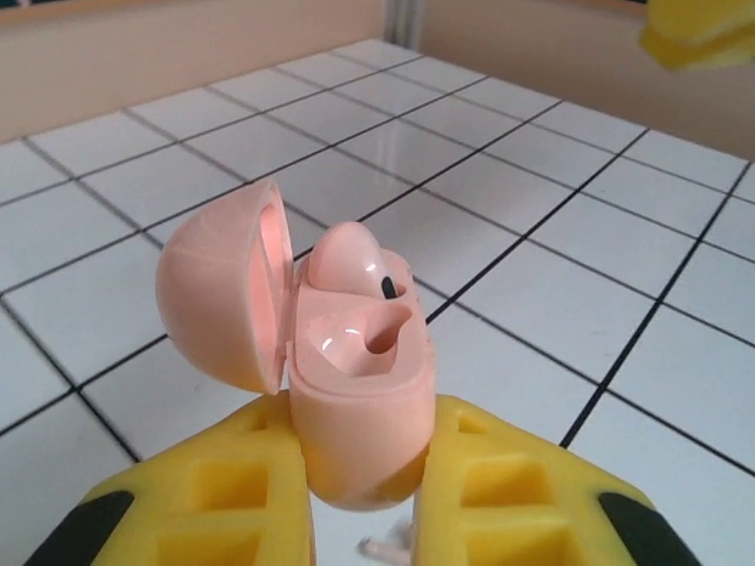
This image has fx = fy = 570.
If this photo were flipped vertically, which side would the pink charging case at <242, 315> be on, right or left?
left
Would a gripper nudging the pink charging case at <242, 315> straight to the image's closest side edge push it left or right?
left
